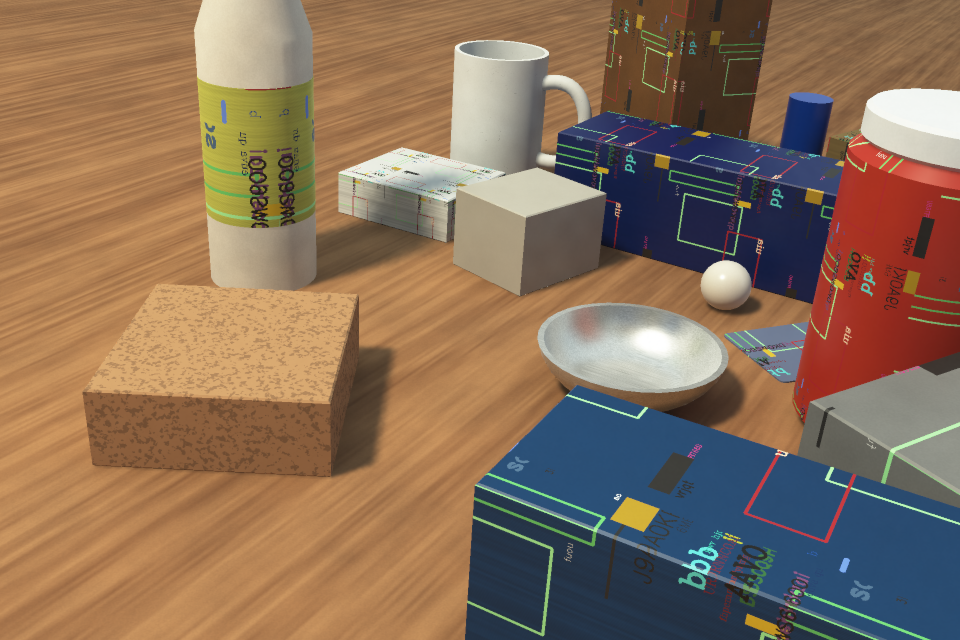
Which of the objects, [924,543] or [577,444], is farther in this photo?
[577,444]

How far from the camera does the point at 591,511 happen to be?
0.289 m

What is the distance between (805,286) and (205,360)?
1.144 feet

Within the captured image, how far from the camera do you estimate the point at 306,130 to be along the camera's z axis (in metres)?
0.542

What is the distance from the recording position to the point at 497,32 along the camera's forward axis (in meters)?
1.268

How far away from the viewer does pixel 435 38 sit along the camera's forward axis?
3.984ft

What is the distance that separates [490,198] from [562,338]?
11.5cm

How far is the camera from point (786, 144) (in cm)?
71.8

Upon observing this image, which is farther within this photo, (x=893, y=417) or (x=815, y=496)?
(x=893, y=417)

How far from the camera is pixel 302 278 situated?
57.5 cm

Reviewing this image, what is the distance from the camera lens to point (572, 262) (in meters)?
0.604

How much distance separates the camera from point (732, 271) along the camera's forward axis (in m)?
0.566

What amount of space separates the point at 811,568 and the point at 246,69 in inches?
14.45

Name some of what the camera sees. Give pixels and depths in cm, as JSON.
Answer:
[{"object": "box", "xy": [227, 382], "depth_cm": 41.0}, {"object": "bowl", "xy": [633, 353], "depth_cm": 51.6}]

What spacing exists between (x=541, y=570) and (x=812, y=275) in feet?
1.156

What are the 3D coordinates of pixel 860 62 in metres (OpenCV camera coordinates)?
(0.457, -0.309, 1.225)

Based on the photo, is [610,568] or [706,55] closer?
[610,568]

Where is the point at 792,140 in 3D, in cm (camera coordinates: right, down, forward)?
(21.8, -12.5, 71.3)
